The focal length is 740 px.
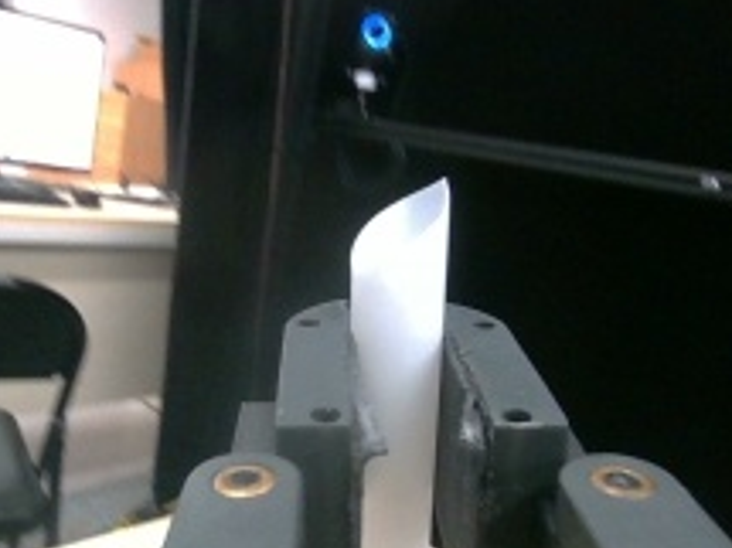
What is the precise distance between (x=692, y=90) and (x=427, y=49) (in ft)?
1.817

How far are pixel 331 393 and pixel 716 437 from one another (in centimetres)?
124.2

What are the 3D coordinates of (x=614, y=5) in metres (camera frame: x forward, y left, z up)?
(1.284, -0.410, 0.446)

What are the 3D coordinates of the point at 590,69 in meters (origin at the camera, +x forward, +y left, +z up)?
(1.315, -0.382, 0.348)

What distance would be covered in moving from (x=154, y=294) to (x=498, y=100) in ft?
3.034

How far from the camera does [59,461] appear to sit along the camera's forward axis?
1.107 meters

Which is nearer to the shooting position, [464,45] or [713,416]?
[713,416]

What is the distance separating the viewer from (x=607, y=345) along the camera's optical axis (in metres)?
1.296

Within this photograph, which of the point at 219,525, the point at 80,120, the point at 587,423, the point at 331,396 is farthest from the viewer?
the point at 80,120

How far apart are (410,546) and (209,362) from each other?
5.061 feet

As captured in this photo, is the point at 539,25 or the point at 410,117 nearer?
the point at 539,25

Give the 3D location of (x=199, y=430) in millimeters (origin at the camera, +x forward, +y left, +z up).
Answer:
(1628, 378, -354)

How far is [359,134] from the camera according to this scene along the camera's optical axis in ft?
5.166

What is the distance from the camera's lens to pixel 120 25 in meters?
4.737

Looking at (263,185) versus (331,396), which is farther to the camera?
(263,185)

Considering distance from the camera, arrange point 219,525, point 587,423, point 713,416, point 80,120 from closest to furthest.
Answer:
1. point 219,525
2. point 713,416
3. point 587,423
4. point 80,120

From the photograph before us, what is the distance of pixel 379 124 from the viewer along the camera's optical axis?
1543mm

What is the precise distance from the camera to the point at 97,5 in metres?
4.602

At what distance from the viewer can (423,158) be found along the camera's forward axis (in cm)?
156.4

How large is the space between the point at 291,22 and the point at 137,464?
1.117 meters

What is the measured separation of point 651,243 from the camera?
1238mm

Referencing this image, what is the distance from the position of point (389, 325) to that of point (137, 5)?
5.239 metres

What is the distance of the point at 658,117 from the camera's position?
1.232m
